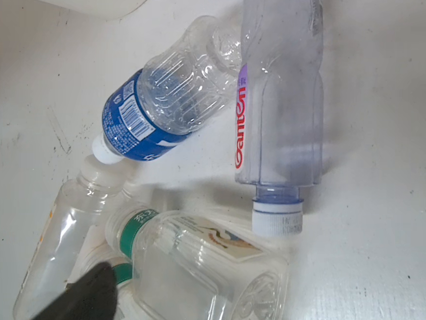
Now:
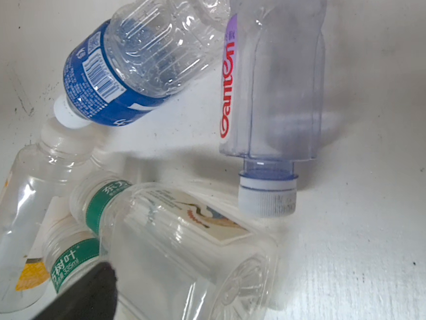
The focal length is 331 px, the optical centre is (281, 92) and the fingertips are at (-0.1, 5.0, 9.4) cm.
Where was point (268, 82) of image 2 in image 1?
[275, 120]
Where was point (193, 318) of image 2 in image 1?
out of view
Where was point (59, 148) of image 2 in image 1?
[96, 182]
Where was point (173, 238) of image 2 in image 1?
[197, 258]
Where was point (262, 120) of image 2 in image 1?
[270, 152]
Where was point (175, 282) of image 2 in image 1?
[200, 301]
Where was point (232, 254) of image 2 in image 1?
[247, 271]
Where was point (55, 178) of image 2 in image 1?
[91, 209]
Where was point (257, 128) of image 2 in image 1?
[266, 159]
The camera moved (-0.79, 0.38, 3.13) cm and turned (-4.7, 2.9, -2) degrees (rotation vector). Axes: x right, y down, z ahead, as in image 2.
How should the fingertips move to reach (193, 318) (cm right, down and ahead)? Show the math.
Match in image 1: out of view, so can't triangulate
Estimated depth ≈ 15.2 cm
Right of the camera ≈ -4.1 cm
Down from the camera ≈ 9.8 cm
From the fingertips = (right, down, depth) − fingertips = (-4.1, 9.8, 15.2) − (-0.1, 5.0, 9.4) = (-4.0, 4.8, 5.8) cm
Is that point where the fingertips would close? no
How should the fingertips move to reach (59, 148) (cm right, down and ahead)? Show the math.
Match in image 1: (96, 182)
Lens distortion: small
Without the rotation = (96, 182) rotated by (4.7, -2.9, 2) degrees = (74, 149)
Parallax in x = 74 − 59 = 15 px
Pixels from centre = 74 − 281 = -207 px
Depth = (focal length × move right − pixels from centre × move ahead) ÷ parallax = (331 × (-0.79) − (-207) × 3.13) ÷ 15 = (-261.49 − (-647.91)) ÷ 15 = 386.42 ÷ 15 = 25.8 cm
Right of the camera ≈ -17.4 cm
Down from the camera ≈ 4.2 cm
From the fingertips = (right, down, depth) − fingertips = (-17.4, 4.2, 25.8) − (-0.1, 5.0, 9.4) = (-17.3, -0.8, 16.4) cm
Is that point where the fingertips would close? no
